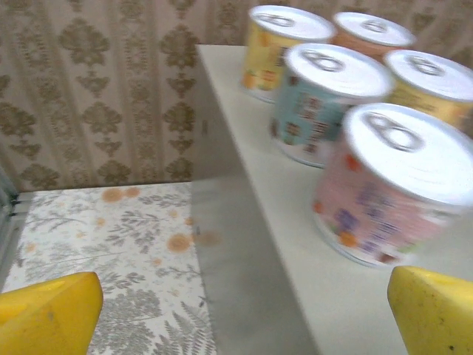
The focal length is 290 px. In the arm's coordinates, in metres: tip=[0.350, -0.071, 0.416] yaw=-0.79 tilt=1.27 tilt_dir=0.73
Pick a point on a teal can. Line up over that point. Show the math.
Teal can: pixel (329, 79)
Going straight down, the gripper lands at: (227, 336)
Error right in the picture ≈ 0.057 m
Error up in the picture ≈ 0.137 m
Picture right, in the arm's axes = (cos(yaw), sin(yaw)) = (cos(-0.79), sin(-0.79)) = (0.704, -0.710)
Picture up, in the arm's axes = (-sin(yaw), cos(yaw)) = (0.710, 0.704)
Move = error right × picture right + error up × picture up = 0.057 × (0.704, -0.710) + 0.137 × (0.710, 0.704) = (0.137, 0.056) m
Target = tip + move = (0.350, -0.071) + (0.137, 0.056) = (0.487, -0.015) m
Distance to move = √(0.137² + 0.056²) = 0.148 m
Lined up before moving (within 0.02 m)? 0.148 ≥ 0.02, so no
